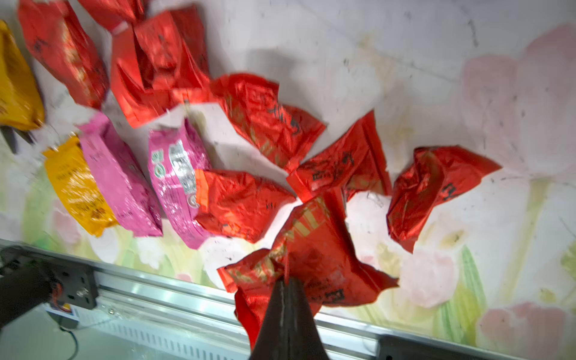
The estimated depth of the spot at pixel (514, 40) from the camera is 6 in.
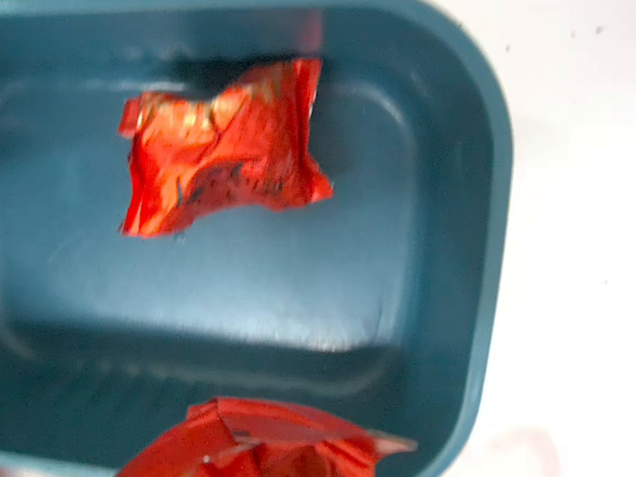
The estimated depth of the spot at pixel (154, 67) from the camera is 8 in.
